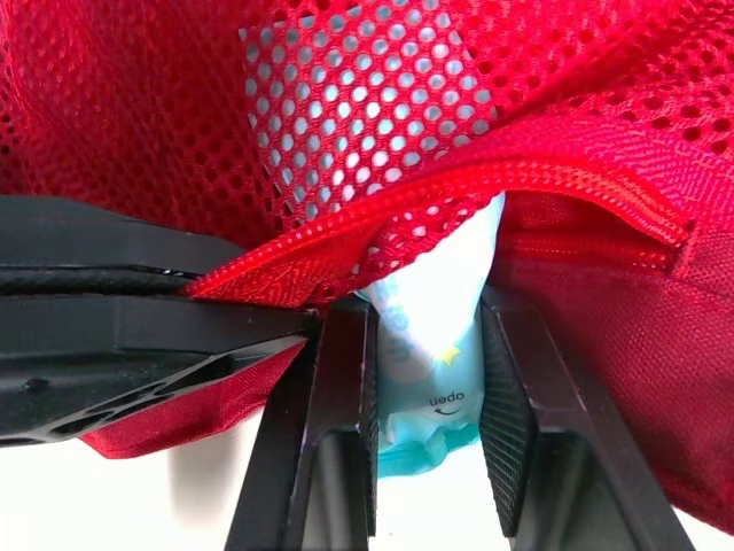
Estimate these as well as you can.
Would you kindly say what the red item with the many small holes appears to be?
It appears to be a red mesh bag or pouch with a zip.
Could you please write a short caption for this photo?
A black gripper handles a small item at the opening of a red fabric item.
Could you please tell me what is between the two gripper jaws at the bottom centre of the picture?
A small plastic packet
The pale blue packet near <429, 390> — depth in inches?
3.0 in
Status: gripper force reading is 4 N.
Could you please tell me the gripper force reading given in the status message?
The gripper force reading is 4 N.
